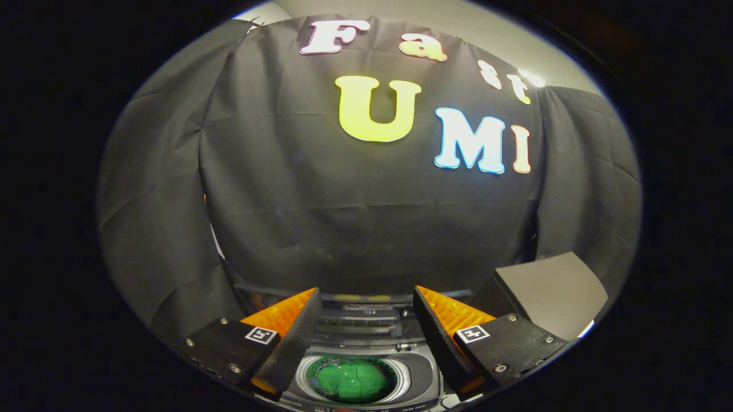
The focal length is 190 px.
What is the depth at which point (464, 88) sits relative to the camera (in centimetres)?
56.3

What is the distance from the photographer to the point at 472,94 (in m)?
0.574

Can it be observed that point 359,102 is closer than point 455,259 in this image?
Yes

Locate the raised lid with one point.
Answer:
(358, 318)

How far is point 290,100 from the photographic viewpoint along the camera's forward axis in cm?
47.0

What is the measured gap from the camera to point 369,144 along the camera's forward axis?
63.3cm

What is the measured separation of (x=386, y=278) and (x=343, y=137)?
70.1 centimetres

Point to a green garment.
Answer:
(350, 380)

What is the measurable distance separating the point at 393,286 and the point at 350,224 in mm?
427

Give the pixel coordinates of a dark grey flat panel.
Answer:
(552,291)

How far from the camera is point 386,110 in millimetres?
591

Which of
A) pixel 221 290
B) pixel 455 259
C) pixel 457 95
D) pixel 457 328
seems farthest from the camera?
pixel 455 259

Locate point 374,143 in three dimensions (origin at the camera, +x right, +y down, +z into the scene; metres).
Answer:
(0.012, -0.289, 0.635)

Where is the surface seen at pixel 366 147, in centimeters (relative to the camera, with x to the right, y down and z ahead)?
(-1.6, -27.3, 63.5)

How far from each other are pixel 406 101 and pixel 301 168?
0.486 metres

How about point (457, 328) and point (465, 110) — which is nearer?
point (457, 328)

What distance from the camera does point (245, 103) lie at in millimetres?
398

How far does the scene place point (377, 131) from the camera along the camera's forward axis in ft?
2.029

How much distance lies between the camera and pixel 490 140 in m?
0.655

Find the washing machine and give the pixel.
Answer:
(421,377)

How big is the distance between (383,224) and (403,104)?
1.798 ft
